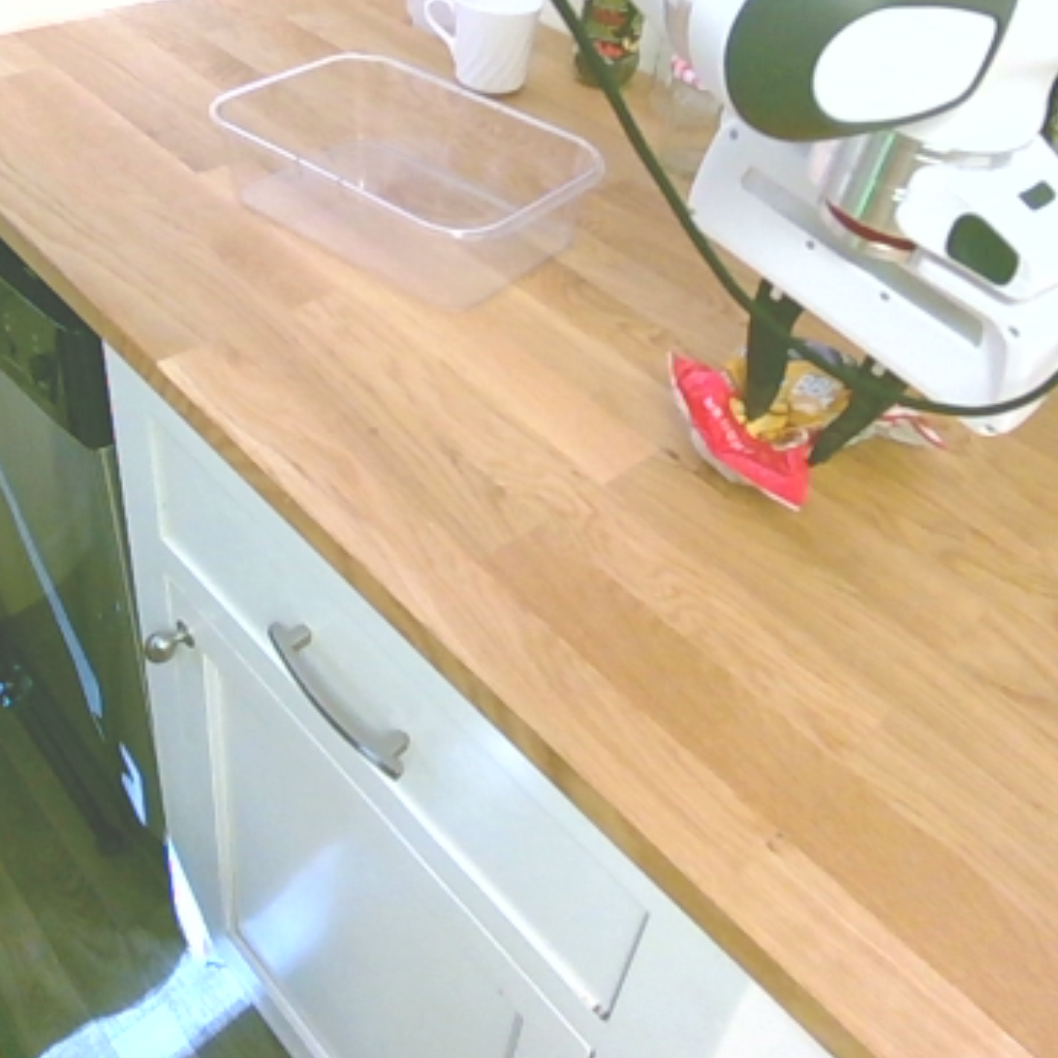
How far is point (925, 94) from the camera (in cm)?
40.1
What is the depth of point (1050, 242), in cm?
45.6
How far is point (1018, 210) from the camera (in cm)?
46.1
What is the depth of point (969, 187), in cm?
46.0
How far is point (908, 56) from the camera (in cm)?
38.9
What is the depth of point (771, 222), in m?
0.561
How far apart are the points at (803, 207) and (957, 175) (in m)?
0.094
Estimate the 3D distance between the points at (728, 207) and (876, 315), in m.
0.096
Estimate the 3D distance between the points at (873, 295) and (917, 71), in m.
0.155
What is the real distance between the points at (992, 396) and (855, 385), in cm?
7.9
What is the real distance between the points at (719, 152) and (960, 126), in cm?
14.2
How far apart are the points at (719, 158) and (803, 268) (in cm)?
7.1
